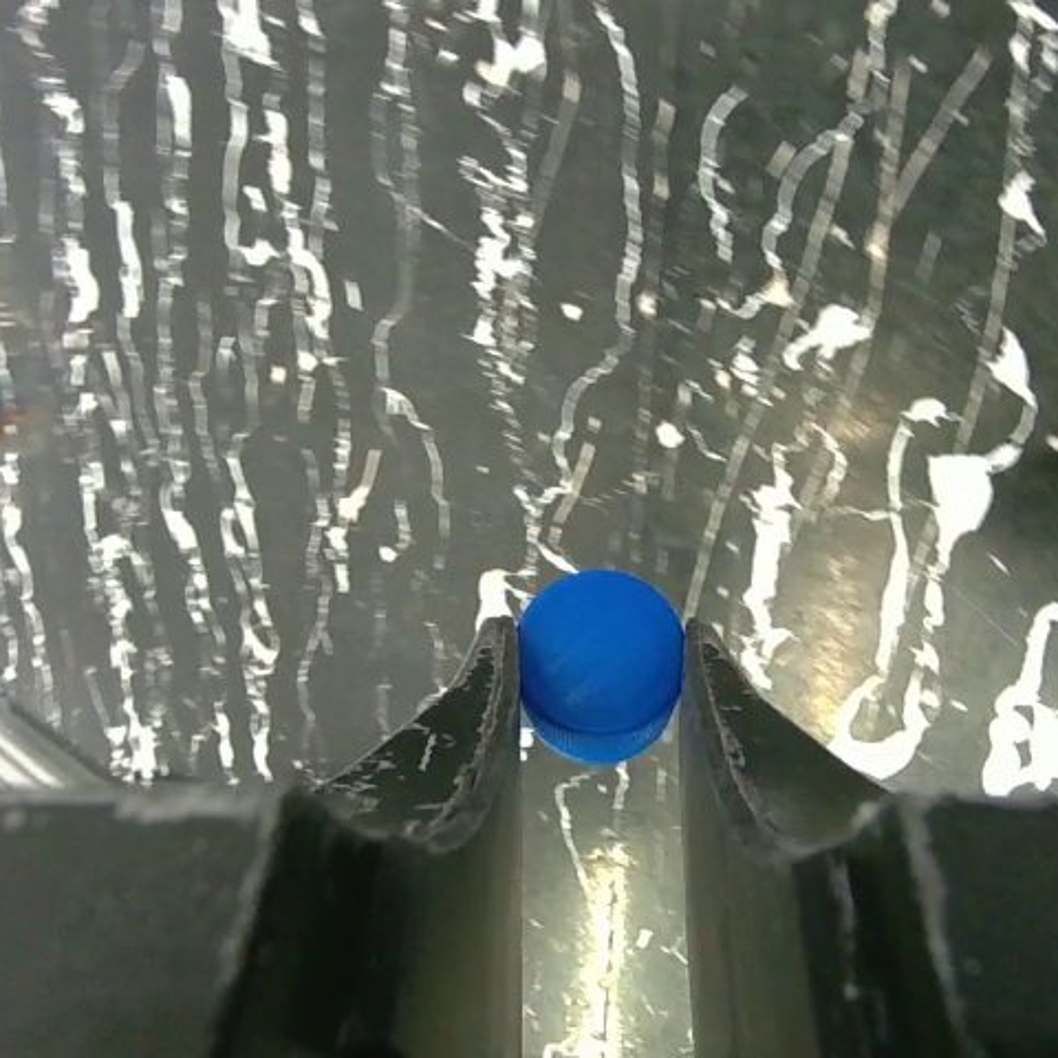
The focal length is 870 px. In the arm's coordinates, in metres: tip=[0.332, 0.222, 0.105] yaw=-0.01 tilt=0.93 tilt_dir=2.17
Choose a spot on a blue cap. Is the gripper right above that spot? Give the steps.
Blue cap: pixel (598, 638)
Spot straight below the gripper: (613, 650)
Error right in the picture ≈ 0.003 m
Error up in the picture ≈ 0.005 m
Picture right, in the arm's axes = (cos(yaw), sin(yaw)) = (cos(-0.01), sin(-0.01)) = (1.000, -0.010)
Picture up, in the arm's axes = (-sin(yaw), cos(yaw)) = (0.010, 1.000)
Move = error right × picture right + error up × picture up = 0.003 × (1.000, -0.010) + 0.005 × (0.010, 1.000) = (0.003, 0.005) m
New position = tip + move = (0.332, 0.222) + (0.003, 0.005) = (0.335, 0.227) m
Length of the move = √(0.003² + 0.005²) = 0.006 m
Lined up (within 0.02 m)? 0.006 < 0.02, so yes
